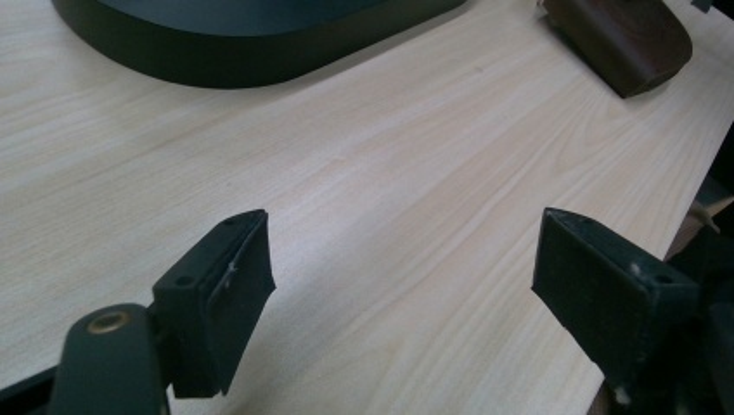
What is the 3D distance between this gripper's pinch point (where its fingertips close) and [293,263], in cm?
5.1

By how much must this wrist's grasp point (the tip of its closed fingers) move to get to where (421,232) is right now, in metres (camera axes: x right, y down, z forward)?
(0.014, 0.004, 0.054)

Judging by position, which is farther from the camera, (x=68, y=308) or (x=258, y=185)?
(x=258, y=185)

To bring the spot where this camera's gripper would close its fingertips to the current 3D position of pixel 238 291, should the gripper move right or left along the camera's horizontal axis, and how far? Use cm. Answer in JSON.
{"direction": "left", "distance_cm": 3.7}

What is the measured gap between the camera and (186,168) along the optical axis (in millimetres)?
151

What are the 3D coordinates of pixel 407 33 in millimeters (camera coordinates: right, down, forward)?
(26, -111, 237)

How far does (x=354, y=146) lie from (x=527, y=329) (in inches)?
4.40

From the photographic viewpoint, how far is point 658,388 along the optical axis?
66mm

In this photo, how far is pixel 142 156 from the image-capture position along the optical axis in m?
0.15

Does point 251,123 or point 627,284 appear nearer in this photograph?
point 627,284

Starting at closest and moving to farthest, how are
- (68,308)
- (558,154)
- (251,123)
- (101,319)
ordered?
(101,319) < (68,308) < (251,123) < (558,154)

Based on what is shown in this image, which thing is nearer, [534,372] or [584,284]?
[584,284]

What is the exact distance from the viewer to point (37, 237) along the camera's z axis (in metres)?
0.12

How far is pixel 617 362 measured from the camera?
69 mm

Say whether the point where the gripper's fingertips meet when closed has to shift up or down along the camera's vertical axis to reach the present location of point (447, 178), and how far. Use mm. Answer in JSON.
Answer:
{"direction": "up", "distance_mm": 22}

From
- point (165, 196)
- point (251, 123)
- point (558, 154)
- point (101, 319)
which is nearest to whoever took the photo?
point (101, 319)

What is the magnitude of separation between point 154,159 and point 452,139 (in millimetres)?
142

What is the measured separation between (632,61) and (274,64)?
0.24 m

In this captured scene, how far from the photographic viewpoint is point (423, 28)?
0.24 meters

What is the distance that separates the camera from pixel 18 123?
14.1cm

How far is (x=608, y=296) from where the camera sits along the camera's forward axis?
0.232ft

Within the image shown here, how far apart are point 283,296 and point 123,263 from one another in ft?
0.18

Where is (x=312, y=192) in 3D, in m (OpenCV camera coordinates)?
(-0.024, -0.006, 0.162)

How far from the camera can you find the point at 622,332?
68mm

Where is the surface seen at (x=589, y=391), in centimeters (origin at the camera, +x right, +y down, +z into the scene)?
(8.9, 7.4, 15.0)

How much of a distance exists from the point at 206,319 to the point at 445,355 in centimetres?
10.3

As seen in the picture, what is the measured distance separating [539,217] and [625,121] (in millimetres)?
130
